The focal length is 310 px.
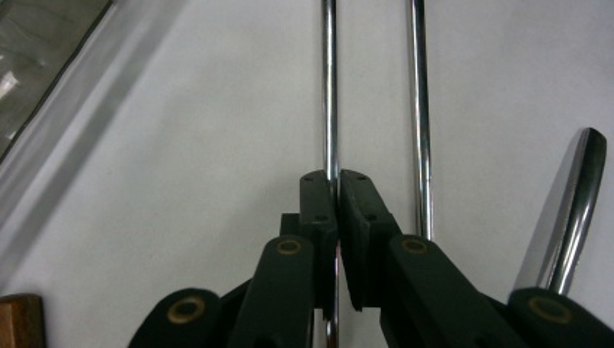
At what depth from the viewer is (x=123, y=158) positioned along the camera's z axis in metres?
0.113

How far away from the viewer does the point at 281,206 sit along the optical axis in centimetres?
11.1

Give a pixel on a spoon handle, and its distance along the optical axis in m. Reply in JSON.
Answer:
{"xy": [568, 210], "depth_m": 0.111}

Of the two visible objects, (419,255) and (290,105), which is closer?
(419,255)

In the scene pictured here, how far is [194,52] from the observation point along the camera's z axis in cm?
12.1

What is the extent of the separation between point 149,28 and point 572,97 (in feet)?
0.550

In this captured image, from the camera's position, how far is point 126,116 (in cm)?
11.6

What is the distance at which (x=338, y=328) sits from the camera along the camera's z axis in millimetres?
98

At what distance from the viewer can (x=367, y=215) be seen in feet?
0.246

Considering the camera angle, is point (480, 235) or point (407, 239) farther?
point (480, 235)

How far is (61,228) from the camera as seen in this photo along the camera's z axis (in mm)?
109

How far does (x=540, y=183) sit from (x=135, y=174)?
5.84 inches

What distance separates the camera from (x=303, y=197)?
0.084 m

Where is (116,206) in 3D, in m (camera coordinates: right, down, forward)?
(-0.067, 0.012, 0.110)

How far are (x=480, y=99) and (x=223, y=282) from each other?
0.116 m

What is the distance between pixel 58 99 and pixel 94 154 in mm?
26

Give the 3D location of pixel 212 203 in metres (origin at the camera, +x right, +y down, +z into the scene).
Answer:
(-0.033, 0.011, 0.111)

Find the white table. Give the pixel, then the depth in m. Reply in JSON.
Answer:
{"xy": [180, 180], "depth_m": 0.112}

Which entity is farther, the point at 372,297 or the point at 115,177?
the point at 115,177
